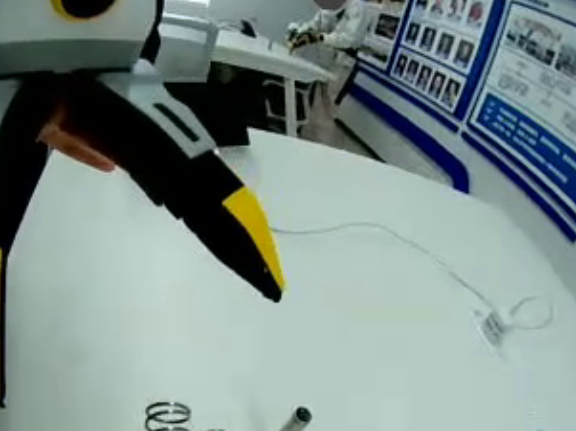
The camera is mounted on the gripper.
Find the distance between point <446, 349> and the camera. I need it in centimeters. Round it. 43 centimeters
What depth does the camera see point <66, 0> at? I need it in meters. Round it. 0.12 meters
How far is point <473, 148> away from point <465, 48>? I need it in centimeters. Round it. 79 centimeters
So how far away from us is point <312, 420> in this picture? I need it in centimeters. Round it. 28 centimeters
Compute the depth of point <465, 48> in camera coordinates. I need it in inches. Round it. 107 inches
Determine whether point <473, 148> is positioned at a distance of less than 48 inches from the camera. no
